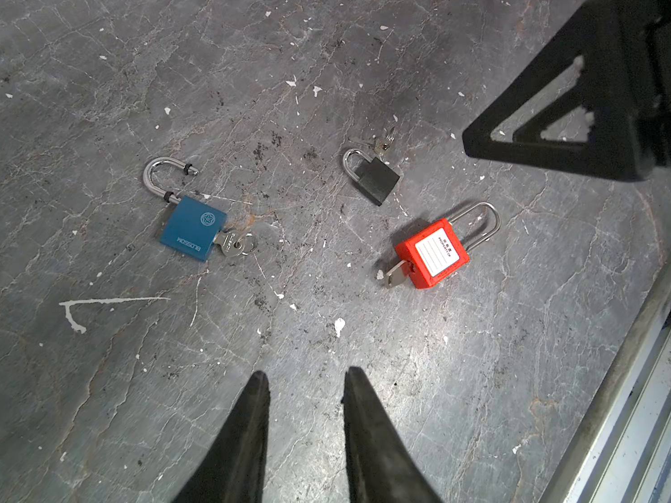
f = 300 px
**Question:** To get the black padlock at (378, 181) sliding toward the blue padlock at (195, 224), which side of it do I hit, left or right, camera view?
**Answer:** Right

**Question:** If a robot wrongly reported which side of the blue padlock at (195, 224) the black padlock at (378, 181) is on, what did it report, right or left?
**Answer:** Left

